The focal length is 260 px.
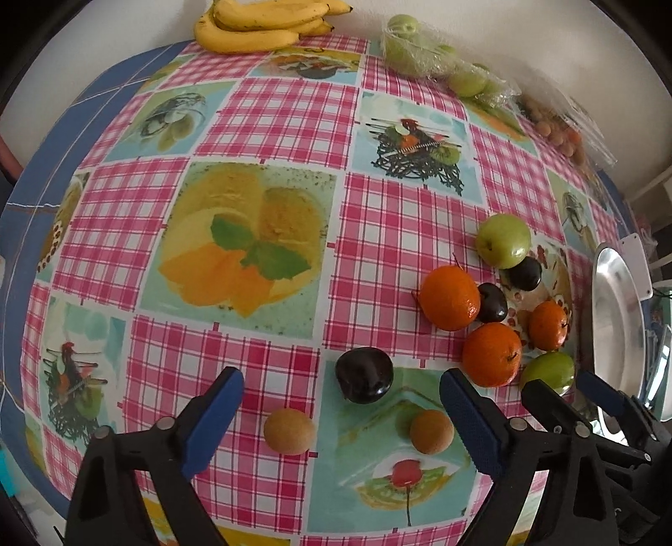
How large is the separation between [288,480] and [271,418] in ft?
0.154

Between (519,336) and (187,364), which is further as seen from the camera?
(519,336)

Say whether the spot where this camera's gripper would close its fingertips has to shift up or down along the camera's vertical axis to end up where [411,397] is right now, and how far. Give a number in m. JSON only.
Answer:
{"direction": "down", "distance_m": 0.026}

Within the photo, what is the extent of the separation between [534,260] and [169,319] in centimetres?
26.2

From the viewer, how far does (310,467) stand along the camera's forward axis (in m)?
0.124

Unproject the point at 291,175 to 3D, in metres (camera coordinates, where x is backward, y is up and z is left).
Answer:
(-0.166, 0.085, 0.035)

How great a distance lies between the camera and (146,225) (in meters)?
0.143

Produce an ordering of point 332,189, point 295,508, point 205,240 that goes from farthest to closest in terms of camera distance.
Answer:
1. point 332,189
2. point 205,240
3. point 295,508

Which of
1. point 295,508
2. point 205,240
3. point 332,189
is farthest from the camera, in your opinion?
point 332,189

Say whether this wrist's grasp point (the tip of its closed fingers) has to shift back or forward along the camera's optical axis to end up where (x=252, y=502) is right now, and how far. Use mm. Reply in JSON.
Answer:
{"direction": "back", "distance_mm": 18}

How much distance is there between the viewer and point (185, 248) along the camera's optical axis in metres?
0.144

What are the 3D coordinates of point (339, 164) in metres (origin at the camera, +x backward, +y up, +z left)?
(-0.175, 0.098, 0.001)

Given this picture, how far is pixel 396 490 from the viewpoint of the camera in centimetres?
12.6

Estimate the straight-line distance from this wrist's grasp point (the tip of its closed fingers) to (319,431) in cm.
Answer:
4.3

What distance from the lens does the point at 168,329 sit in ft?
0.430

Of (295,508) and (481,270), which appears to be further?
(481,270)

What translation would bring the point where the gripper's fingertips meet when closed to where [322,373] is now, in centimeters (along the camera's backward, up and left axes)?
(-0.9, -0.9, 1.0)

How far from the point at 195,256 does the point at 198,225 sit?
0.023 m

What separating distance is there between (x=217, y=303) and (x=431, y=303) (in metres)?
0.122

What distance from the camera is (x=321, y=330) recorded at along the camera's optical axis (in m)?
0.146

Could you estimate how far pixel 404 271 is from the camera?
6.38 inches

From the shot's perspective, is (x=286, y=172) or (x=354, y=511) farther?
(x=286, y=172)

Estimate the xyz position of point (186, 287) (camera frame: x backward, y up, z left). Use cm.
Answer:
(-13.9, 0.5, 9.5)

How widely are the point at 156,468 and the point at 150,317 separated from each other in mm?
117

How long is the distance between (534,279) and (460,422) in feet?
0.451

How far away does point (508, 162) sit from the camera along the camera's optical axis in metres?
0.213

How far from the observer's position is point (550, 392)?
0.100m
